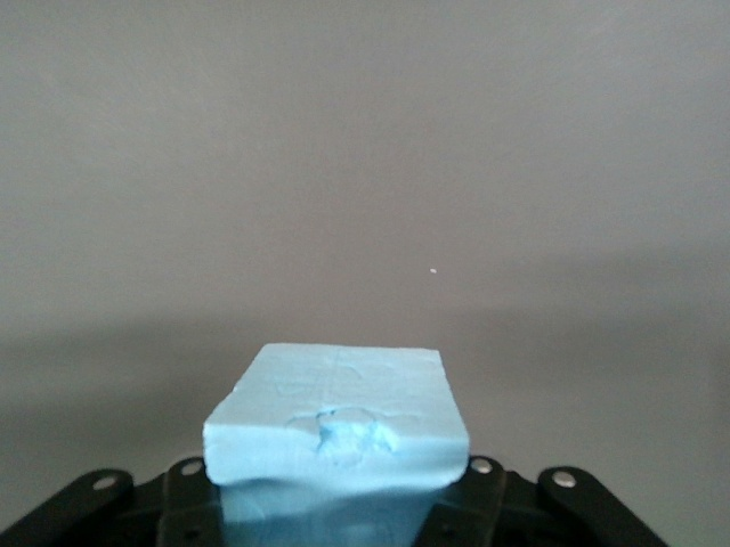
### Is there a blue block in view?
yes

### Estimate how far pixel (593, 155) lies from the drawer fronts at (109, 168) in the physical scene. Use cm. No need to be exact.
no drawer fronts in this image

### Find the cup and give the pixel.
can't see any cup

### Is it pixel (397, 341) or pixel (434, 499) that's farther from the camera?
pixel (397, 341)

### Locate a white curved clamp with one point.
no white curved clamp visible

### How far does the camera sit from pixel (614, 180)? Use cm. No need to be exact.
35 cm

